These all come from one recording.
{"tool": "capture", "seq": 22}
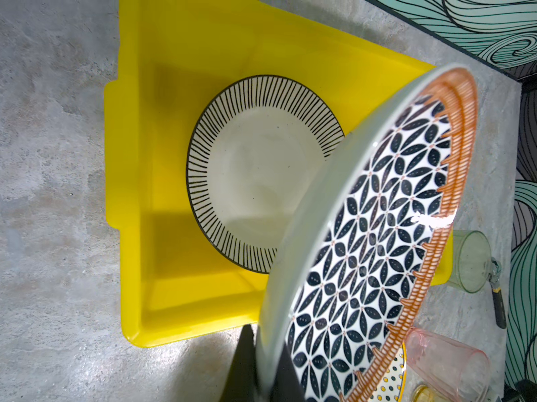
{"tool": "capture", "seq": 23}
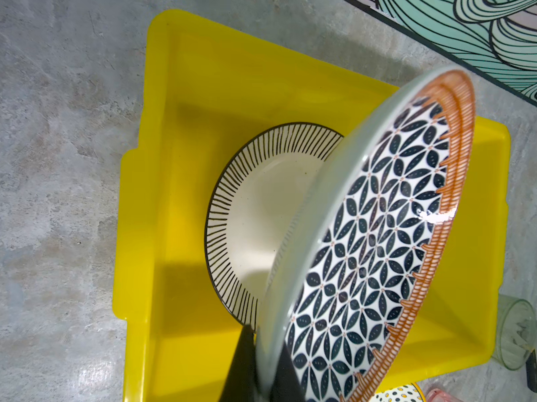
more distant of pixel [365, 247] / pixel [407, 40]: pixel [407, 40]
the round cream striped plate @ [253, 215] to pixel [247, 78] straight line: 0.118 meters
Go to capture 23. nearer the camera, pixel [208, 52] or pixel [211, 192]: pixel [208, 52]
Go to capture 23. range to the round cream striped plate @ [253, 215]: 0.233 meters
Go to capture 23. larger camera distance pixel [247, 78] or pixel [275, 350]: pixel [247, 78]
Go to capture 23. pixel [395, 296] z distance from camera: 0.199 meters
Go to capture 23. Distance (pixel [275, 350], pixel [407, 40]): 0.423 meters
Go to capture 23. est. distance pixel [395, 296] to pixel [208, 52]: 0.228 meters
